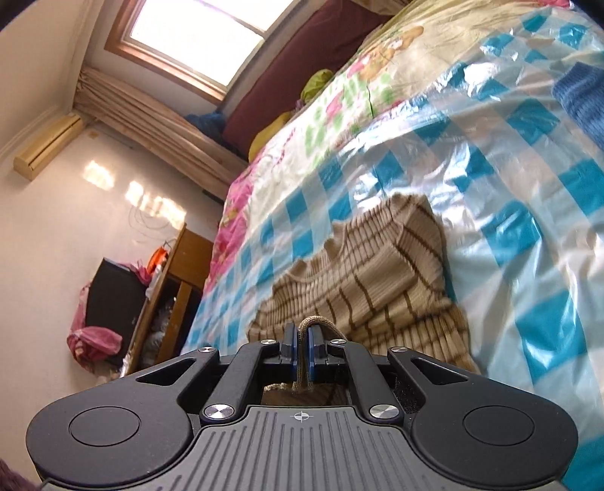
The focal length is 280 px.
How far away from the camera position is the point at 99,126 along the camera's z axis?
2.045 m

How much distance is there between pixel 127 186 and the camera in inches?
81.63

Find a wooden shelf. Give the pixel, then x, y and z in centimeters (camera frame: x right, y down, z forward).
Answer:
[170, 295], at (-78.5, 20.3, 153.7)

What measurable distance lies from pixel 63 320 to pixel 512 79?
2.224 metres

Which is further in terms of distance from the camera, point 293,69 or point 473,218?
point 293,69

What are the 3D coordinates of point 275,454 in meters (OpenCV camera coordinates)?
(-0.005, 0.037, 0.044)

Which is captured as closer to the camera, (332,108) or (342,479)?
(342,479)

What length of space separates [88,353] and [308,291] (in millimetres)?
1602

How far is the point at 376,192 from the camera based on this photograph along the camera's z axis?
1.388 ft

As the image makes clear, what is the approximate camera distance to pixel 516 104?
0.751 ft

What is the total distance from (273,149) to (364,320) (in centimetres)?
102.1

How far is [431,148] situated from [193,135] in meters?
2.356

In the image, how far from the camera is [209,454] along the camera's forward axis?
0.042 m

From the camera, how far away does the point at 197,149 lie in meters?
2.228

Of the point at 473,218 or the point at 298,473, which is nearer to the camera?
the point at 298,473

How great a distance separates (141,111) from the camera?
2010 millimetres

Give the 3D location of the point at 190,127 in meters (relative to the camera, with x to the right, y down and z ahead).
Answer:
(-1.003, -1.188, 2.175)

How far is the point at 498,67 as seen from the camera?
0.885ft
